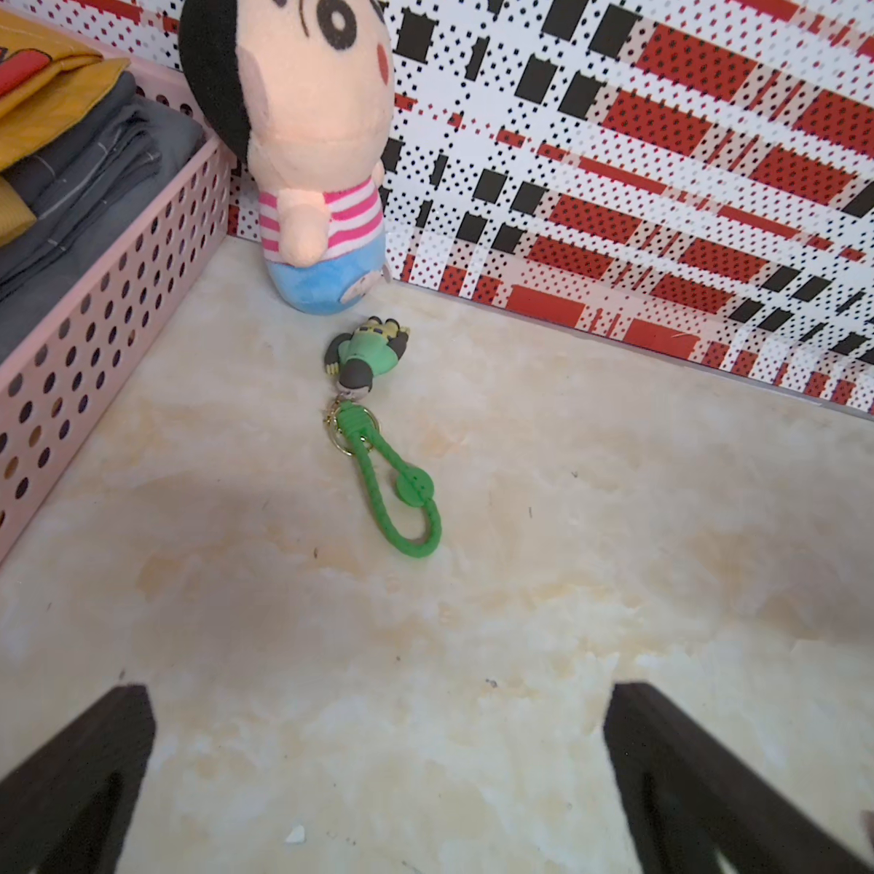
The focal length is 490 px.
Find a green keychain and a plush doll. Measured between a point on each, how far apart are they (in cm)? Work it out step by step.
Green keychain: pixel (363, 356), depth ~ 29.6 cm
Plush doll: pixel (290, 74), depth ~ 21.4 cm
Difference across the image ~ 10.8 cm
Depth difference = 29.6 - 21.4 = 8.2 cm
Total distance = sqrt(difference across the image**2 + depth difference**2) = sqrt(10.8**2 + 8.2**2) = 13.6 cm
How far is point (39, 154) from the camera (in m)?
0.222
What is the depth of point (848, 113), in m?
0.313
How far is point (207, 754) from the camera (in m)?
0.188
